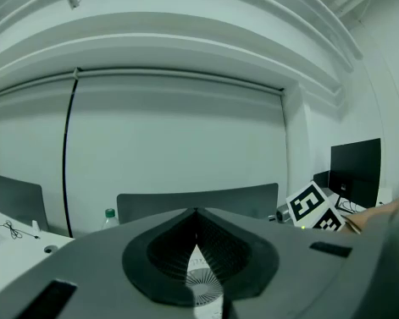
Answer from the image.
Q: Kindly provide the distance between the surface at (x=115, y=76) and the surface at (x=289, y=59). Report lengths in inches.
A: 57.4 inches.
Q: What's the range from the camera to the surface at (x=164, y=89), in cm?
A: 77.5 centimeters.
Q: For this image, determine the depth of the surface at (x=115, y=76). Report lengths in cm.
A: 68.4 centimeters.
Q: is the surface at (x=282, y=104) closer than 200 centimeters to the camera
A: Yes.
